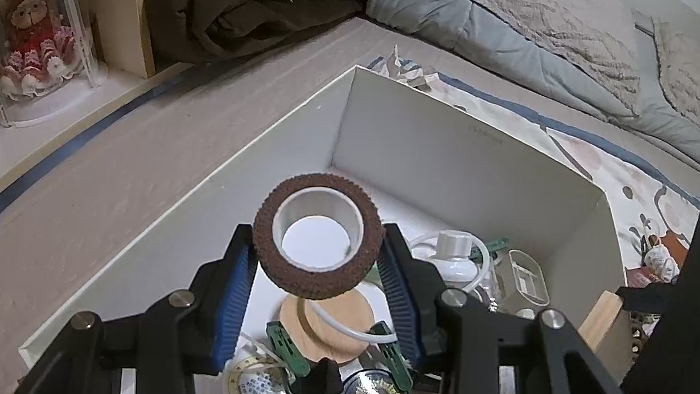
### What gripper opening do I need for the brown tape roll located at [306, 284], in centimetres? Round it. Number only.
4

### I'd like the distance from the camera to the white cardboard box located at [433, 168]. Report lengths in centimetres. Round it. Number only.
30

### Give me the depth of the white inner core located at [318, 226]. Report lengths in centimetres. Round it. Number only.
29

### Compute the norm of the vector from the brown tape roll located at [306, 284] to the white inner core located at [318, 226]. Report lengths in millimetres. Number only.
200

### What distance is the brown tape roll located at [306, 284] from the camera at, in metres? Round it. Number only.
0.10

